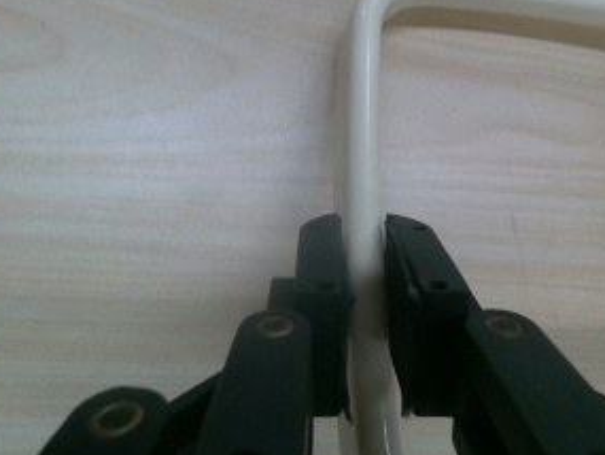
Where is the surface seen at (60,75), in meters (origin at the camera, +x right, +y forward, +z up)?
(-0.069, 0.134, 0.044)

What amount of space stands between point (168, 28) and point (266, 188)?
0.184 feet

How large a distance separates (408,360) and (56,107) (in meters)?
0.118

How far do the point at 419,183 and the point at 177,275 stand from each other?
8.0cm

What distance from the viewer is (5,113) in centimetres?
13.1

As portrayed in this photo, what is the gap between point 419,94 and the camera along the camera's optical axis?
0.149m

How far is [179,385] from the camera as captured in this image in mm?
132

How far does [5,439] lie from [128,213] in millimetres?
68

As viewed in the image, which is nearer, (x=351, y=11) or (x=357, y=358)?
(x=357, y=358)

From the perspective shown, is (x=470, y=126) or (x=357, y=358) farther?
(x=470, y=126)

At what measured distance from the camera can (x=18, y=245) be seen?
12.9cm

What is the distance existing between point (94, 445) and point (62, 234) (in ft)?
0.300

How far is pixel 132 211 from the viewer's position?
0.134 m

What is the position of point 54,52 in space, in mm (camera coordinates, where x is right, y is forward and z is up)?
(-71, 134, 50)

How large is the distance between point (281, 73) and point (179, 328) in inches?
3.24

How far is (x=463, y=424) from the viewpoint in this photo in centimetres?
7.4

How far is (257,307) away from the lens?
0.137 meters

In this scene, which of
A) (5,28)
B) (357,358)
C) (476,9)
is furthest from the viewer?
(476,9)

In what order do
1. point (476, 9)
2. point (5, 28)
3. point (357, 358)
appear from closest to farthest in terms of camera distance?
point (357, 358) → point (5, 28) → point (476, 9)

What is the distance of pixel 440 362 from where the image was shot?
0.079m

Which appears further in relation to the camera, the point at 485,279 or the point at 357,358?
the point at 485,279

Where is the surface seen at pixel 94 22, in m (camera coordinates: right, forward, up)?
(-0.061, 0.136, 0.060)

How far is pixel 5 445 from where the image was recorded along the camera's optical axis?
0.125m
